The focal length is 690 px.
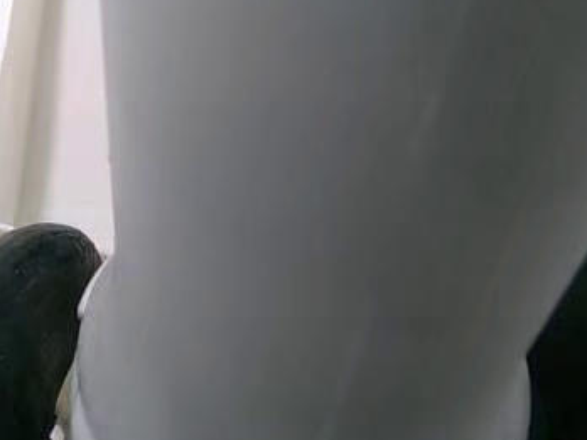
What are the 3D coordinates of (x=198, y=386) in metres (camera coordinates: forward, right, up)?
(0.057, -0.008, -0.014)

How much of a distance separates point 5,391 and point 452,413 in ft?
0.13

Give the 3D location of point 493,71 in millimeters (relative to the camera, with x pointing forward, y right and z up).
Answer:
(43, 12, 9)

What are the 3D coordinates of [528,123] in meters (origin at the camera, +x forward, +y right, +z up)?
(0.046, 0.015, 0.006)

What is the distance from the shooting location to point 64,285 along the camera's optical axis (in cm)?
7.9

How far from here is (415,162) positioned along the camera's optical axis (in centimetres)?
4.7

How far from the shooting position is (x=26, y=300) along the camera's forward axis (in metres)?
0.07

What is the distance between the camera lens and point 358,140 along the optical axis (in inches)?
1.82

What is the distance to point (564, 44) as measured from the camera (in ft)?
0.14

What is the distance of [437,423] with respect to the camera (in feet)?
0.19

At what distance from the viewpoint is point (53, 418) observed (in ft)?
0.24

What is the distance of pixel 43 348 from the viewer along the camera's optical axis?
0.07m

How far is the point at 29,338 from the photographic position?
6.9cm
